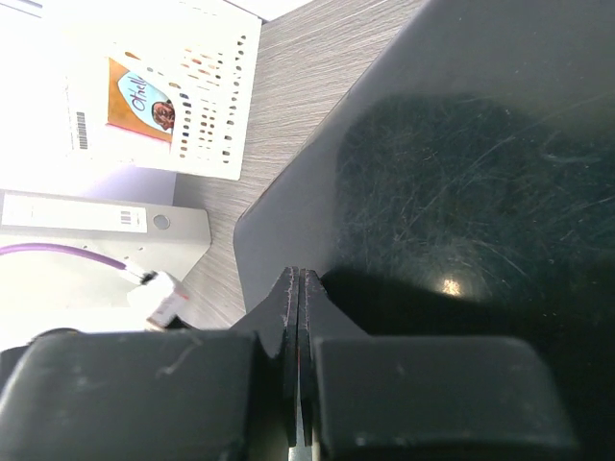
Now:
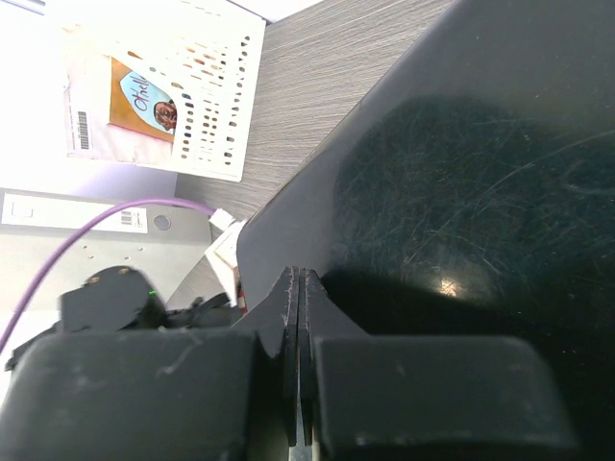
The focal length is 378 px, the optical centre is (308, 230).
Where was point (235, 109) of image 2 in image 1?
[233, 107]
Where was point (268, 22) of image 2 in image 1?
[264, 21]
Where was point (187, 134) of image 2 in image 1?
[185, 134]
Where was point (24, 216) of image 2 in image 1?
[24, 217]
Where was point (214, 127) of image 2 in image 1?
[212, 126]
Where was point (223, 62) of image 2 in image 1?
[220, 62]
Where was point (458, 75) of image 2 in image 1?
[443, 56]
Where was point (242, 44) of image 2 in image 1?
[239, 43]
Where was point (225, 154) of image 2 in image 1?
[223, 152]
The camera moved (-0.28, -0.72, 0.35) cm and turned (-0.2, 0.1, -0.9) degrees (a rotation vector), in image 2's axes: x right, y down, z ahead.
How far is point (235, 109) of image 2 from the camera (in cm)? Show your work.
In image 1: (233, 107)
Lens distortion: small
With the camera's turn undone = (233, 107) rotated by (0.2, -0.1, 0.9) degrees = (234, 104)
Parallax in y = 104 - 109 = -5 px, too small to triangulate
Estimated depth ~ 62.9 cm
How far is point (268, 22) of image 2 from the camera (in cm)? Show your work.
In image 1: (264, 21)
Lens distortion: small
With the camera's turn undone = (264, 21) rotated by (0.2, -0.1, 0.9) degrees = (267, 19)
Parallax in y = 19 - 22 = -3 px, too small to triangulate
Estimated depth ~ 61.3 cm
